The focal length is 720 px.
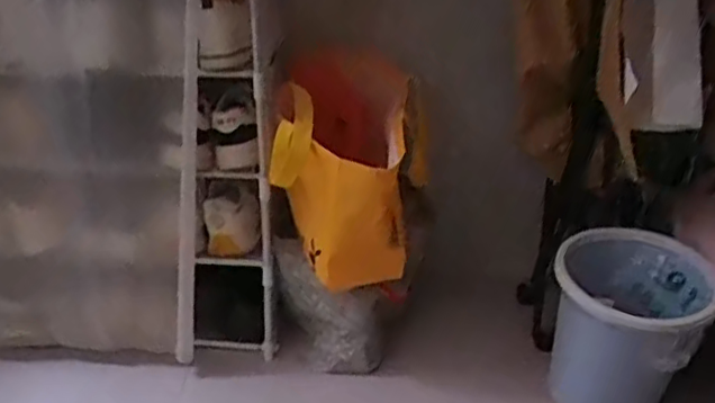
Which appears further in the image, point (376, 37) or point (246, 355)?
point (246, 355)

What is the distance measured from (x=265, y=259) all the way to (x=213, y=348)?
0.20 metres

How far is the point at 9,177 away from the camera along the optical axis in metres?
1.08

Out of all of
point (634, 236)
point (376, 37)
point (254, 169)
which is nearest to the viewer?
point (376, 37)

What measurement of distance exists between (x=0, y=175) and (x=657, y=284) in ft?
3.49

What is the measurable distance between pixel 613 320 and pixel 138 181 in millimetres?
718

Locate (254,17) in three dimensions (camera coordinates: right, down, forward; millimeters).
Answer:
(-140, -251, 975)

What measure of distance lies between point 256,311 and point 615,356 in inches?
22.83

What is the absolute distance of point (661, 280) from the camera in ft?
3.93

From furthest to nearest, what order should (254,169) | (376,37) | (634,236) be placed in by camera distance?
(634,236) > (254,169) > (376,37)

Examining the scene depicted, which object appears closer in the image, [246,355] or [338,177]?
[338,177]

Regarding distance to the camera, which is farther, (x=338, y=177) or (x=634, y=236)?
(x=634, y=236)

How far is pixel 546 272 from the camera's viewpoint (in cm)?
113.7

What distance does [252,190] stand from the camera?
1.11 metres

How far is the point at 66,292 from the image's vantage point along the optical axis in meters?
1.17

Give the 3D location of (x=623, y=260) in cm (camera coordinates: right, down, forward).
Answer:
(45.3, 10.1, 122.0)

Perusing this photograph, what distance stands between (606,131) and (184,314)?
718 mm

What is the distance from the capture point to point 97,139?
3.374ft

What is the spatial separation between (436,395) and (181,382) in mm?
429

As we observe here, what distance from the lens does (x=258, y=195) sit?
1.11m

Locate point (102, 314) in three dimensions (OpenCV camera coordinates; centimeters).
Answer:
(-42.2, 18.7, 118.5)

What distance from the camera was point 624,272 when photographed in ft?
4.05

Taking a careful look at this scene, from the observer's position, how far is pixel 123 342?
1.20 m
